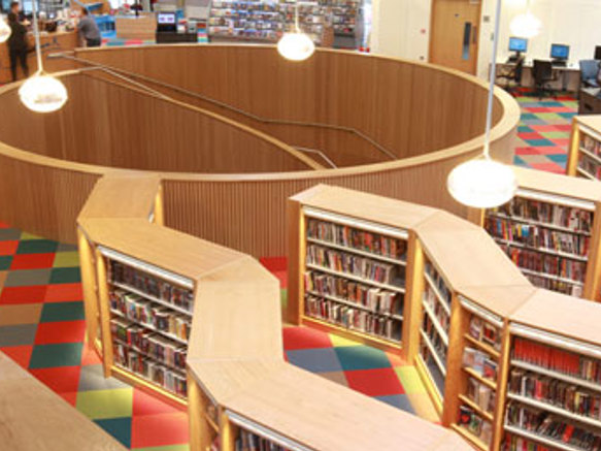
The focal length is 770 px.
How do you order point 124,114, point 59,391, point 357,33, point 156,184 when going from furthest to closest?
point 357,33 → point 124,114 → point 156,184 → point 59,391

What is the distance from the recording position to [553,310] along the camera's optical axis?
5592 millimetres

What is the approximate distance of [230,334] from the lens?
17.9 ft

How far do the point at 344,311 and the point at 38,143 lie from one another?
7360 mm

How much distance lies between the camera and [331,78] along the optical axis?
47.5 feet

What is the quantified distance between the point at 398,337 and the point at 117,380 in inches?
107

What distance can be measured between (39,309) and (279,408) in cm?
454

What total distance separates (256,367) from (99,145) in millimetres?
9744

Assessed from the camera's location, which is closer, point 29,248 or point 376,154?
point 29,248

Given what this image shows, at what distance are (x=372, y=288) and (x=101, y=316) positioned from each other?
2573 mm

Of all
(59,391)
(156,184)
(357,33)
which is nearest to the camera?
(59,391)

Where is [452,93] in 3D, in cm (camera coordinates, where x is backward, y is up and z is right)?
(-1271, 219, 252)

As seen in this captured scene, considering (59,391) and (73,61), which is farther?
(73,61)

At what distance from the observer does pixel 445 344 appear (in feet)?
21.1

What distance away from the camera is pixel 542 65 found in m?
17.7

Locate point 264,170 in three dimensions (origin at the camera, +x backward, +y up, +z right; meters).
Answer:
(-12.69, 0.90, -0.59)

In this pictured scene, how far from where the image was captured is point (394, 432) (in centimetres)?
442

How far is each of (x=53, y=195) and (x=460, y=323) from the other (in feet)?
18.5

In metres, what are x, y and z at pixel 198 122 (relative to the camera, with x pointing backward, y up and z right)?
(-13.23, 1.76, -1.74)

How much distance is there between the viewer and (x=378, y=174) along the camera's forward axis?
891 cm

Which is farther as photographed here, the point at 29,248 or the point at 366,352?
the point at 29,248

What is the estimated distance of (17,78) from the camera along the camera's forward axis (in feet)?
58.9

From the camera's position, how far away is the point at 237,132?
42.3 feet
